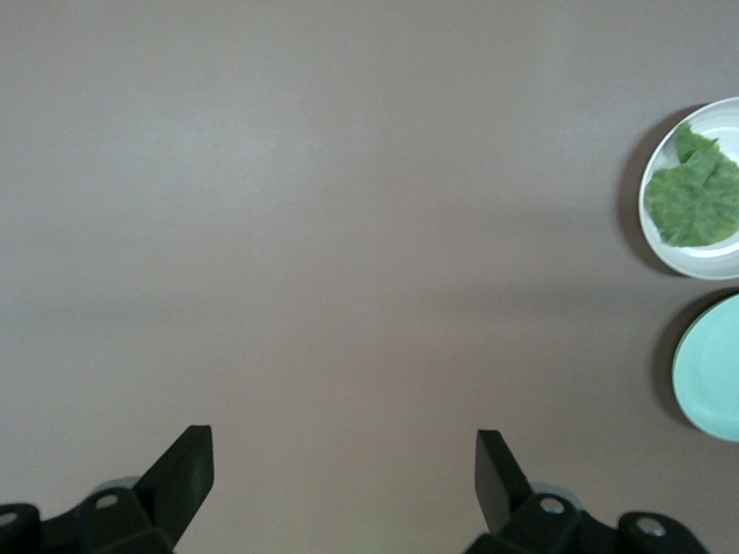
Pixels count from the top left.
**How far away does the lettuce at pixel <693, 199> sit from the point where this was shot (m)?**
It's roughly 0.504 m from the lens.

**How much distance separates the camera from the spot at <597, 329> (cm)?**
That's 55.6 cm.

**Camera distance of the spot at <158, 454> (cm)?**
61.3 cm, roughly.

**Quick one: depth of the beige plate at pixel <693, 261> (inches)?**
Roughly 20.5 in from the viewpoint.

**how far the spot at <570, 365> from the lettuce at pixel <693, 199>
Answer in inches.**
It's about 9.4 in.

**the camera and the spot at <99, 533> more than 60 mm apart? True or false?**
true

